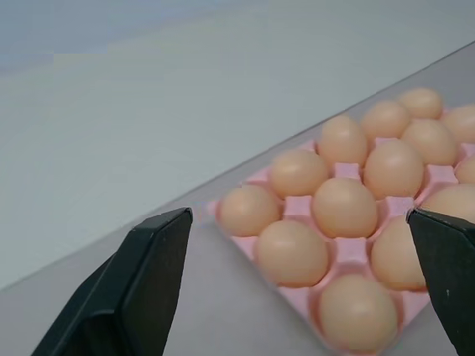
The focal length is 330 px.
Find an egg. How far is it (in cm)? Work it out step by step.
Pixel: (357, 308)
Opposite edges: (319, 314), (397, 314)
Size in the image = 397 - 319 = 78 px
Physical size ≈ 3.8 cm
Depth = focal length * physical size / size in the image = 330 * 3.8 / 78 = 16.1 cm
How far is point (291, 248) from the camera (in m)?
0.178
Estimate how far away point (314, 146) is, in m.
0.252
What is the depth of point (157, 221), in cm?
8.6
